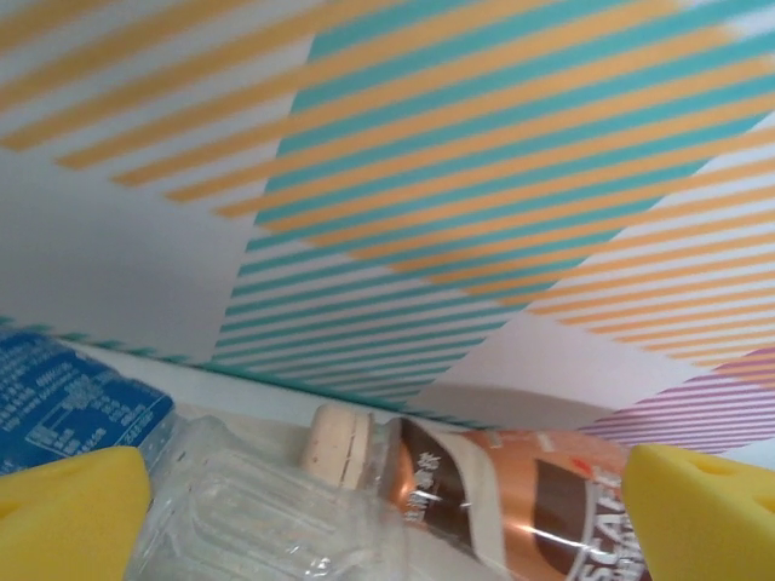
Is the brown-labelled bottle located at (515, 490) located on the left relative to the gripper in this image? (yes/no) No
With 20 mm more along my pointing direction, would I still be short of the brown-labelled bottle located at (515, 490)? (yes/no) Yes
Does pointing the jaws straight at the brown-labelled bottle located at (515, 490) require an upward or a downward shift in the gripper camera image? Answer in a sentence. To be aimed dead at the brown-labelled bottle located at (515, 490), I should move in my camera view down.
